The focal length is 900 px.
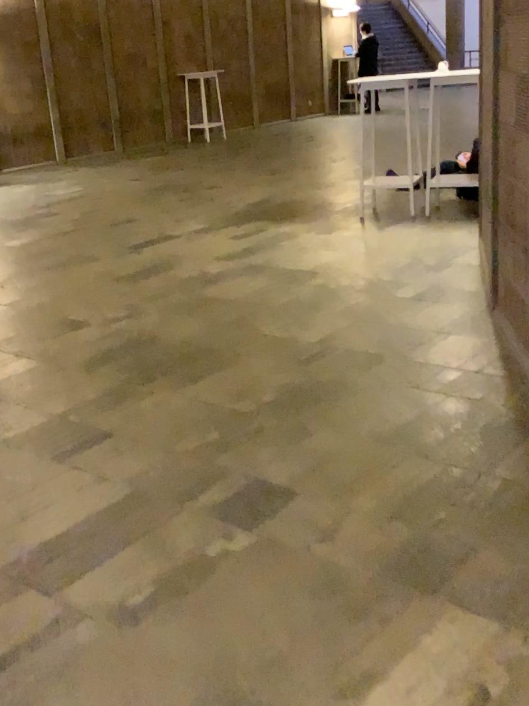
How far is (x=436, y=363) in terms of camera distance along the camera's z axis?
428cm

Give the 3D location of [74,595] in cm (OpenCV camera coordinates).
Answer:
(-56, 72, 268)

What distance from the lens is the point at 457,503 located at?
305 cm

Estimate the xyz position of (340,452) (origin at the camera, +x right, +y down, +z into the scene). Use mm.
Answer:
(289, 382, 3482)

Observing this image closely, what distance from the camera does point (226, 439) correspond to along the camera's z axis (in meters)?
3.67

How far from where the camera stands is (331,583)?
2.67 meters

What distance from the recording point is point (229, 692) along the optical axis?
89.1 inches

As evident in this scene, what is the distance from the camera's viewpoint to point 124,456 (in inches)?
141

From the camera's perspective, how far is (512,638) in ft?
7.81

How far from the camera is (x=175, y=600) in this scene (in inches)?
104

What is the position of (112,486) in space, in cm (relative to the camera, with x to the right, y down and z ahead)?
(-56, 49, 334)

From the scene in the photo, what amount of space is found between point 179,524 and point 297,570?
50 centimetres

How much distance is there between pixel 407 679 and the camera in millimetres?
2259
